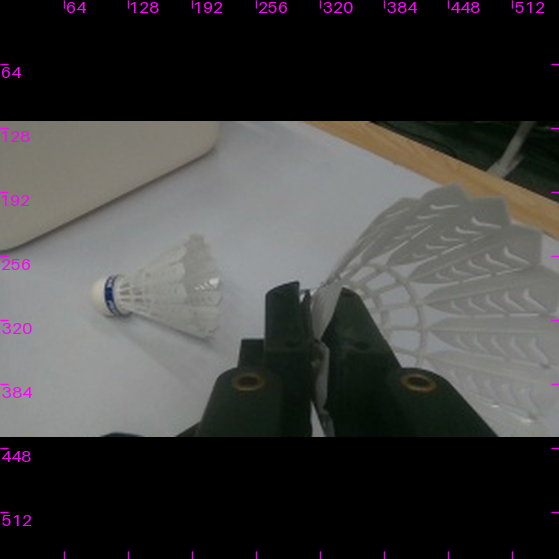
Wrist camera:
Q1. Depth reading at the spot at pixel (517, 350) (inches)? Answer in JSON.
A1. {"answer_in": 5.8}

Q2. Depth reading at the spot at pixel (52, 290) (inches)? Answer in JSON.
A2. {"answer_in": 10.9}

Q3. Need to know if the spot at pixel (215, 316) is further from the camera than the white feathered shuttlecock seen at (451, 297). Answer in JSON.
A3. {"answer": true}

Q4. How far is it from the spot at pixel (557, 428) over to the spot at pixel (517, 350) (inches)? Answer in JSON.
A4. {"answer_in": 5.6}

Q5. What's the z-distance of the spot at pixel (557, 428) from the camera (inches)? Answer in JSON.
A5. {"answer_in": 9.6}

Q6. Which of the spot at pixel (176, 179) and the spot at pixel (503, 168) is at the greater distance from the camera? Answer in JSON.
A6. {"answer": "spot at pixel (503, 168)"}

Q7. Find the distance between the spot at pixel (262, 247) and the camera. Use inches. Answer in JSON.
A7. {"answer_in": 12.8}

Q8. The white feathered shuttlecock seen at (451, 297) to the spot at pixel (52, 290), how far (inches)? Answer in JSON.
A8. {"answer_in": 9.9}

